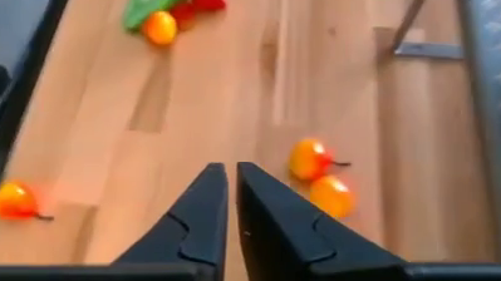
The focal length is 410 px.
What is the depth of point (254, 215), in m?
0.086
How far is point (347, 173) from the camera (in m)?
0.324
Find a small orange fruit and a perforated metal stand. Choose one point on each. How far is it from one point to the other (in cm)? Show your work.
Small orange fruit: at (160, 29), depth: about 38.5 cm
Perforated metal stand: at (436, 50), depth: about 36.5 cm
Gap across the image: about 25.2 cm
Depth gap = 38.5 - 36.5 = 2.0 cm
Distance = sqrt(gap across the image^2 + depth gap^2) = sqrt(25.2^2 + 2.0^2) = 25.3 cm
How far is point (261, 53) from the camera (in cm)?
38.5
